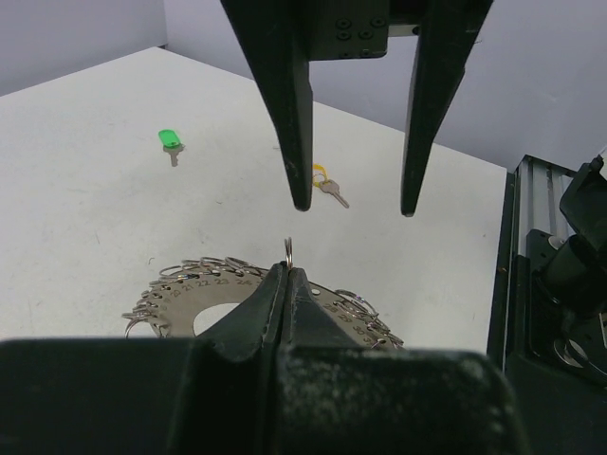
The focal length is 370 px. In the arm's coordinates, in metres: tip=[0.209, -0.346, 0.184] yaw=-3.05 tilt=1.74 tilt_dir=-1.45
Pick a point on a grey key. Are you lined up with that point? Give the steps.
Grey key: pixel (329, 187)
Where the gripper would land if it went straight down: (259, 437)
Offset right in the image ≈ 0.059 m
Offset up in the image ≈ 0.302 m
Image right, in the arm's axes = (cos(yaw), sin(yaw)) = (cos(-3.05), sin(-3.05)) = (-0.996, -0.091)
Image up, in the arm's axes = (-sin(yaw), cos(yaw)) = (0.091, -0.996)
Move = offset right × image right + offset up × image up = 0.059 × (-0.996, -0.091) + 0.302 × (0.091, -0.996) = (-0.031, -0.306) m
Target = tip + move = (0.209, -0.346) + (-0.031, -0.306) = (0.178, -0.652) m
Distance to move = √((-0.031)² + (-0.306)²) = 0.308 m
Lined up (within 0.02 m)? 0.308 ≥ 0.02, so no
